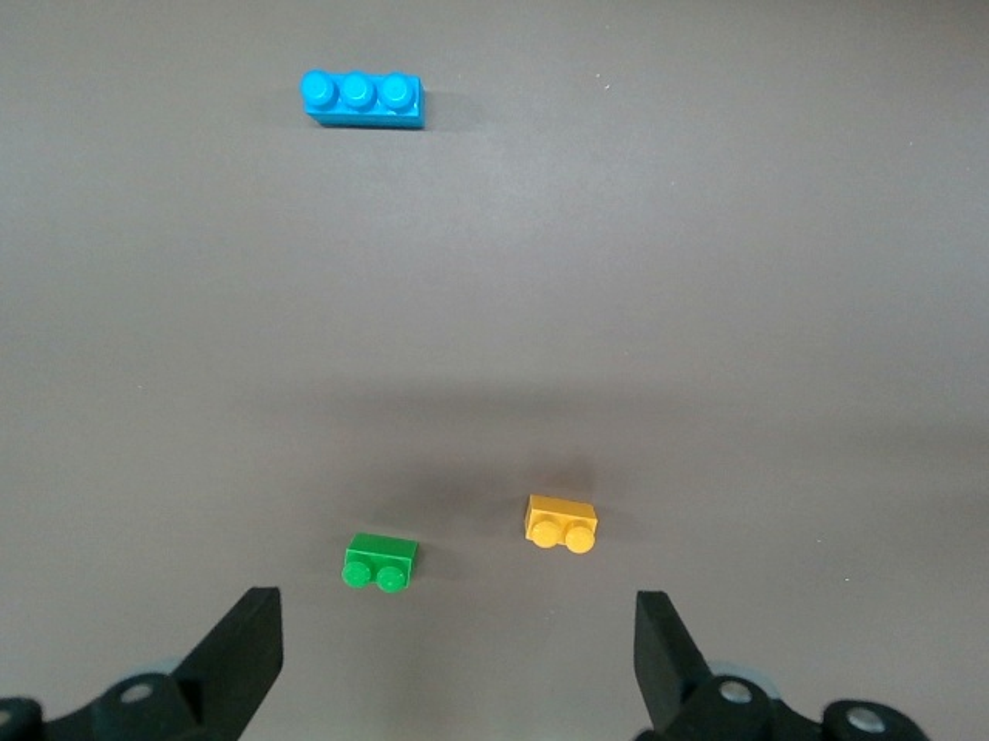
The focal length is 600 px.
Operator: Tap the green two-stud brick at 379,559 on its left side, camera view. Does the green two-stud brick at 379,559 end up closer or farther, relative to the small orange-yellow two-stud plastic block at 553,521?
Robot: Closer
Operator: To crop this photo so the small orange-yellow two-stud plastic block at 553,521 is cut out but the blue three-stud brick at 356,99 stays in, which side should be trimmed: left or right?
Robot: Right
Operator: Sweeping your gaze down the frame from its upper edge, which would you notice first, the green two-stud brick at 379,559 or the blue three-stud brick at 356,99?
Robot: The blue three-stud brick
